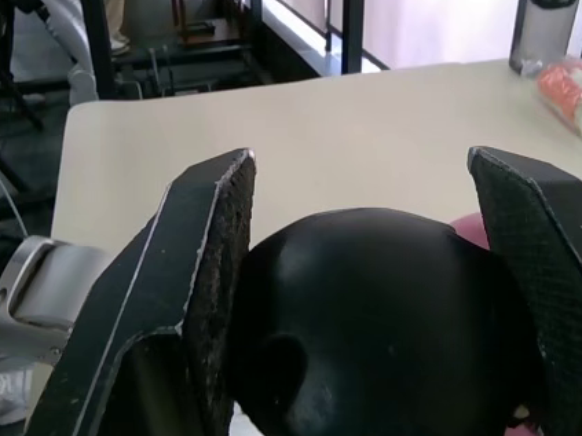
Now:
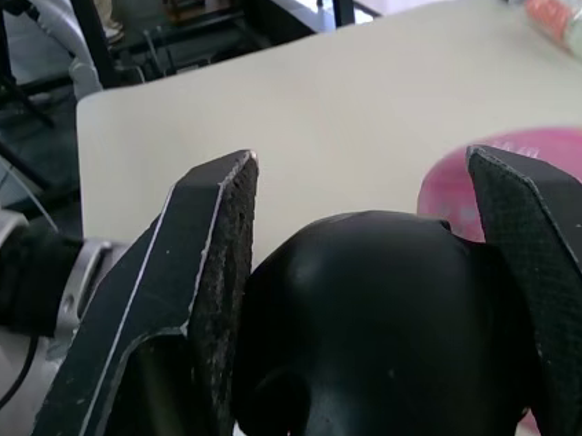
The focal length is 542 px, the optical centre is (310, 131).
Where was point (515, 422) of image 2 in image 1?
on the gripper
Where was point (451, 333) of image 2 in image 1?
on the gripper
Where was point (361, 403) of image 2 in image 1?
on the gripper
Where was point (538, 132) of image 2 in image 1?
hidden
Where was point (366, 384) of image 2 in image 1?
on the gripper
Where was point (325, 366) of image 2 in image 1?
on the gripper
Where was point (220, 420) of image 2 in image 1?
on the gripper
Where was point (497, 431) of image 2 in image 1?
on the gripper
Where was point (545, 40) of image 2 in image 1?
[554, 118]
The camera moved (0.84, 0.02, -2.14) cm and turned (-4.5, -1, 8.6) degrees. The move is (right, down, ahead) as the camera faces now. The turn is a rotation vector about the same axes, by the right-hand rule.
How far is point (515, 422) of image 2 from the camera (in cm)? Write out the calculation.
Match in image 1: it moves with the camera, so can't triangulate
Depth by eye: about 6.8 cm
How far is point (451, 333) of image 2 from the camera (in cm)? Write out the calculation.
Match in image 1: it moves with the camera, so can't triangulate
Depth by eye: about 6.7 cm
